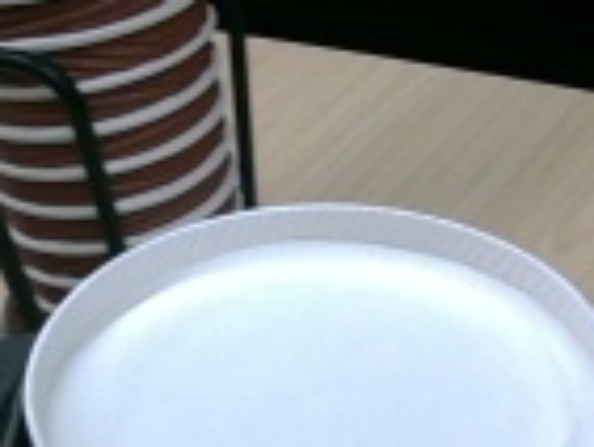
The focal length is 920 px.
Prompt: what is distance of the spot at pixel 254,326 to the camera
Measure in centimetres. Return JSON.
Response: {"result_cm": 9.9}

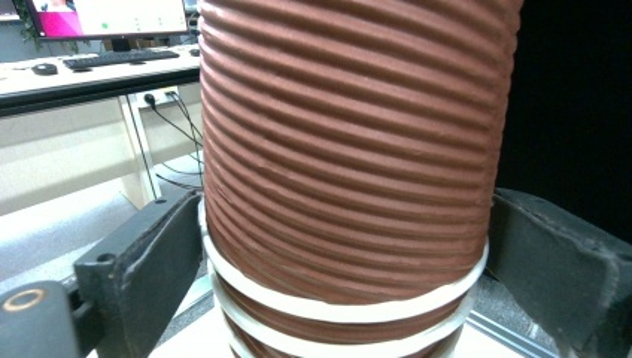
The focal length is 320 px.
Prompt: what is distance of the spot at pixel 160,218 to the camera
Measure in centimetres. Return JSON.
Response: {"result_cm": 7.6}

